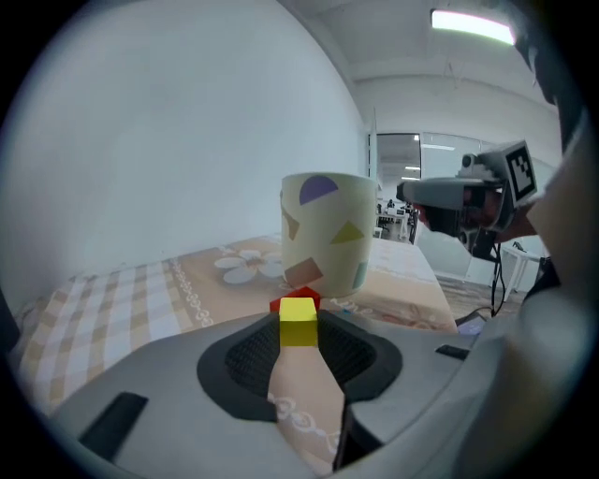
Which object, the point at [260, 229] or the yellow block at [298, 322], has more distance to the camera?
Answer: point at [260, 229]
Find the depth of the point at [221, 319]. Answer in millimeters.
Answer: 161
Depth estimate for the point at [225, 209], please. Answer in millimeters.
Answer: 444
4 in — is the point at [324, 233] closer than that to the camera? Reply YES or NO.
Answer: NO.
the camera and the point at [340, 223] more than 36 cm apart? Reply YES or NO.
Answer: NO.
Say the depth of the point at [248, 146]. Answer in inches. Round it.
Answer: 18
